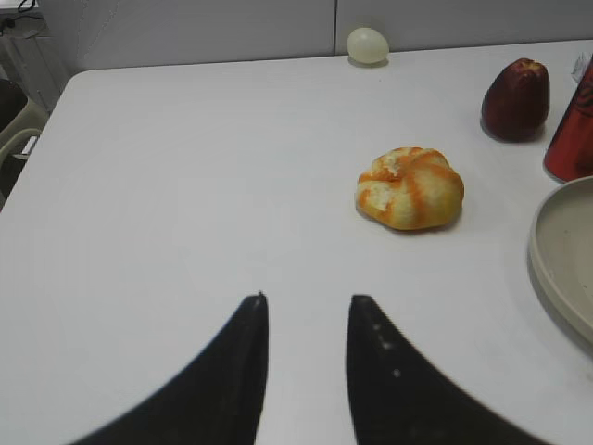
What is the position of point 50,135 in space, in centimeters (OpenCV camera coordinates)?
(-29.0, -8.4, 54.2)

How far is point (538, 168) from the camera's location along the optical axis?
472mm

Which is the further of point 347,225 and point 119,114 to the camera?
point 119,114

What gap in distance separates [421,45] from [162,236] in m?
0.468

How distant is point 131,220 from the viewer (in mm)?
440

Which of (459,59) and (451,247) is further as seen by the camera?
(459,59)

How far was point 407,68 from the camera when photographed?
0.626 metres

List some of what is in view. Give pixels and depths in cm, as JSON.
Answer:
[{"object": "bread roll", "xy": [410, 187], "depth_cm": 39.5}]

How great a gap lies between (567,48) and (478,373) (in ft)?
1.772

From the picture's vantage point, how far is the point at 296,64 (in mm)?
644

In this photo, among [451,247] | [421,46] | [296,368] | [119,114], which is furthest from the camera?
[421,46]

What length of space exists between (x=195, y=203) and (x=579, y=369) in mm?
346

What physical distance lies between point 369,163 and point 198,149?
190mm

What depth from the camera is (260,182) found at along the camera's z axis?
18.54 inches

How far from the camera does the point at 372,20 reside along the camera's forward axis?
2.065 ft

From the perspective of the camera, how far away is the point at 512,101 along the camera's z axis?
0.473 metres

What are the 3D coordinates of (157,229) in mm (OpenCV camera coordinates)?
(-130, 21, 430)

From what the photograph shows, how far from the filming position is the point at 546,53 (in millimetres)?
645
